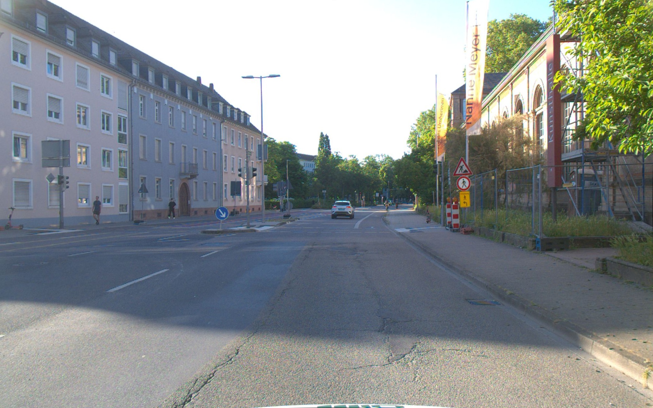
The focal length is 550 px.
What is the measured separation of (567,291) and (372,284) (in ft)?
11.1

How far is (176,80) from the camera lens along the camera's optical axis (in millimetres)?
55954

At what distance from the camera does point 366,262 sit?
13.8m

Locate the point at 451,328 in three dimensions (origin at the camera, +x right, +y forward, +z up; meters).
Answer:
(1.49, 6.81, -1.51)

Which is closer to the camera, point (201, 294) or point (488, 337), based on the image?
point (488, 337)

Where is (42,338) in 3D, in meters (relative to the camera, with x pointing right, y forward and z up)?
(-3.20, 6.06, -1.45)

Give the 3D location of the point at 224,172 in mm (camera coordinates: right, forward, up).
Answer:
(-13364, 68558, 3370)

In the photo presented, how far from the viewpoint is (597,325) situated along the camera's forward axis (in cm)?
636

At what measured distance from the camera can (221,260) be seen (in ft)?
46.2

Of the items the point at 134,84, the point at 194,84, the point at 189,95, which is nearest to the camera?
the point at 134,84

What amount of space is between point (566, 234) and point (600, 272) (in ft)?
15.8

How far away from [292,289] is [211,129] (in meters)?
56.8

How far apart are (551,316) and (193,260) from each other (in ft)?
31.5

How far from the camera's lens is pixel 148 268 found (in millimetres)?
12270

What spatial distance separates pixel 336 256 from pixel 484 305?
7346mm

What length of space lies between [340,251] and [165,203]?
38.5 m

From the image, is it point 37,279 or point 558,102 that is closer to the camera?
point 37,279

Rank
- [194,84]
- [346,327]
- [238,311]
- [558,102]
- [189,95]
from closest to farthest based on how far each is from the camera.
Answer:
[346,327], [238,311], [558,102], [189,95], [194,84]

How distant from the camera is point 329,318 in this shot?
7326mm

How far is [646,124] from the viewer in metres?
7.95

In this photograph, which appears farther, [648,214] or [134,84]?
[134,84]

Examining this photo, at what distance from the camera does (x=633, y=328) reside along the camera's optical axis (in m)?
6.15

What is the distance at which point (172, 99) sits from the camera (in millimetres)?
53395
